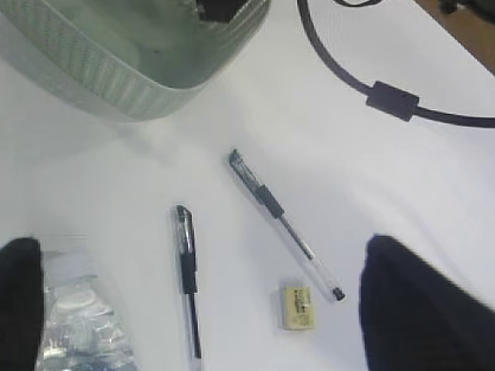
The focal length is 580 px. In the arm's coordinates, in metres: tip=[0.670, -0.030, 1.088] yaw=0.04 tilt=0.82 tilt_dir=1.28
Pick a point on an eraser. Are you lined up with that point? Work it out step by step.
Eraser: pixel (294, 306)
Where the gripper would land if lowered straight down: (42, 341)
Gap right in the image ≈ 0.188 m
Gap up in the image ≈ 0.028 m
Image right, in the arm's axes = (cos(yaw), sin(yaw)) = (cos(0.04), sin(0.04)) = (0.999, 0.040)
Image up, in the arm's axes = (-sin(yaw), cos(yaw)) = (-0.040, 0.999)
Move = gap right × image right + gap up × image up = 0.188 × (0.999, 0.040) + 0.028 × (-0.040, 0.999) = (0.187, 0.035) m
Target = tip + move = (0.670, -0.030) + (0.187, 0.035) = (0.857, 0.005) m
Distance to move = √(0.187² + 0.035²) = 0.190 m
Lined up (within 0.02 m)? 0.190 ≥ 0.02, so no
